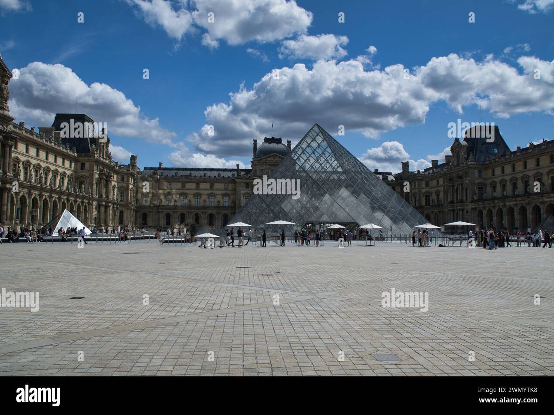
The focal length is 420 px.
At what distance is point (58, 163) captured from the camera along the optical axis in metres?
51.0

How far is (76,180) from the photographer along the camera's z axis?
55.5 meters

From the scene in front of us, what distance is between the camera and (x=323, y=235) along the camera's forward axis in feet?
123

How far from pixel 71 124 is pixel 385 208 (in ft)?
147

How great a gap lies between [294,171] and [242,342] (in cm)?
3191

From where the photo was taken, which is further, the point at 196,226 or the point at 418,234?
the point at 196,226

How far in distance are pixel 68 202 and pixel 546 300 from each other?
53.7 metres

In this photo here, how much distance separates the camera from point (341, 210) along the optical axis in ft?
113

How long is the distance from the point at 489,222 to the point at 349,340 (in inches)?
2412

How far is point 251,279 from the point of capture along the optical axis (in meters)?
9.92

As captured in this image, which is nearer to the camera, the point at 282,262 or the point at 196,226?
the point at 282,262

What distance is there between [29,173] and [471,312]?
158 ft

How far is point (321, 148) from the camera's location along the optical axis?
37721 millimetres

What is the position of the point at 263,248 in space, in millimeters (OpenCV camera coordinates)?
(-819, 2500, 25312)

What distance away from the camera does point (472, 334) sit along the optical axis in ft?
16.3

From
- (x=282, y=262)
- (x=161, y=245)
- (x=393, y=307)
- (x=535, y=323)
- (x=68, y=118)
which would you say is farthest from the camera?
(x=68, y=118)

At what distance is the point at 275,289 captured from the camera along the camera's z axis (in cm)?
840

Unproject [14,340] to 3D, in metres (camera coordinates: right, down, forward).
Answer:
(-2.88, 1.46, 4.56)

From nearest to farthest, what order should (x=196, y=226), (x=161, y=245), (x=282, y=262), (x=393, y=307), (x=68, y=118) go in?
(x=393, y=307) < (x=282, y=262) < (x=161, y=245) < (x=68, y=118) < (x=196, y=226)

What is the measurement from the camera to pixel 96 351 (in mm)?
4136

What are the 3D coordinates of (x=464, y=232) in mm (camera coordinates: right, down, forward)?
(25730, 3496, 57169)

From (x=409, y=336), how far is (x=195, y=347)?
2.46m

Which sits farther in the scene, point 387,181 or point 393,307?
point 387,181
